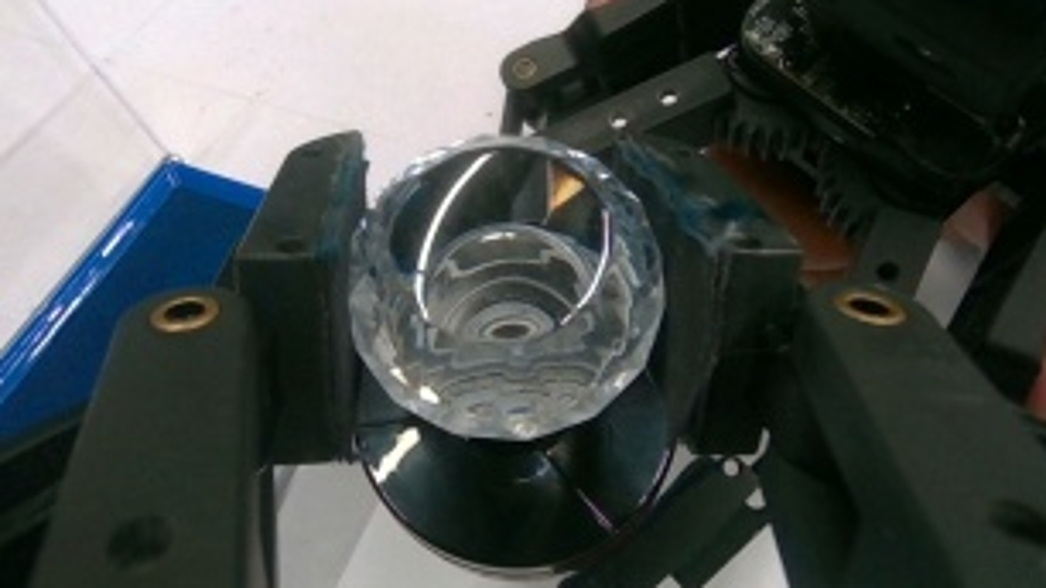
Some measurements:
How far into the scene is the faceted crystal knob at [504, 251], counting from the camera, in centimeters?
9.2

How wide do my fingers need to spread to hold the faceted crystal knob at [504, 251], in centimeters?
3.7

